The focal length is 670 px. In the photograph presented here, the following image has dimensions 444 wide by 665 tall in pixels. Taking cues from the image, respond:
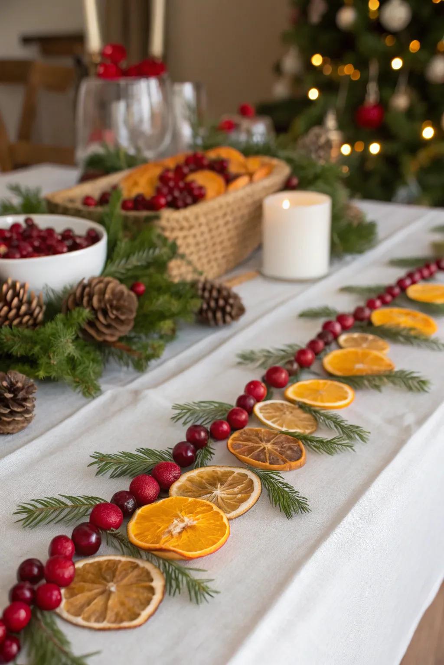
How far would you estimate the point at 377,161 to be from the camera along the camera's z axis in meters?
2.66

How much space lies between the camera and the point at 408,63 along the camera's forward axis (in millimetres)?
2502

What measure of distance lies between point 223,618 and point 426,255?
2.74ft

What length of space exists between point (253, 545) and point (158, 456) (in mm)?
123

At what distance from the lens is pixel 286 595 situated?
1.32ft

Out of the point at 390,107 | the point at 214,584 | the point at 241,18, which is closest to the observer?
the point at 214,584

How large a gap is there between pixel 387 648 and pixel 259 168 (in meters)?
0.82

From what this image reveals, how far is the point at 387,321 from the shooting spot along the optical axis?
82 cm

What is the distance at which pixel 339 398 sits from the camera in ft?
2.09

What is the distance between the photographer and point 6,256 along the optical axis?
2.31ft

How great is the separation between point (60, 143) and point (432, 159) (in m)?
2.61

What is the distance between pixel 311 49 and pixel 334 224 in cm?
188

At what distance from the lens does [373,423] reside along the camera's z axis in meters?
0.61

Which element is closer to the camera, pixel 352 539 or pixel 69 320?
pixel 352 539

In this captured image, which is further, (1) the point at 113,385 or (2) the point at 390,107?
(2) the point at 390,107

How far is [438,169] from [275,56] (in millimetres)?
1502

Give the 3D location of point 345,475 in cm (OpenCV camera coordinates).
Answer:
(10, 11, 53)

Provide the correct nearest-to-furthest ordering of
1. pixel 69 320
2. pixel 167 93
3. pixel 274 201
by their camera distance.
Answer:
pixel 69 320 < pixel 274 201 < pixel 167 93

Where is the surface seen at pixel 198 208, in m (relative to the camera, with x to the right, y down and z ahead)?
(-0.03, -0.17, 0.89)

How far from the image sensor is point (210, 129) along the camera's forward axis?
1.38 metres

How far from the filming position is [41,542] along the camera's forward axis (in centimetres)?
45

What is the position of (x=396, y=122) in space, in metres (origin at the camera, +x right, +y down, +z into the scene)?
(0.65, -0.78, 2.49)
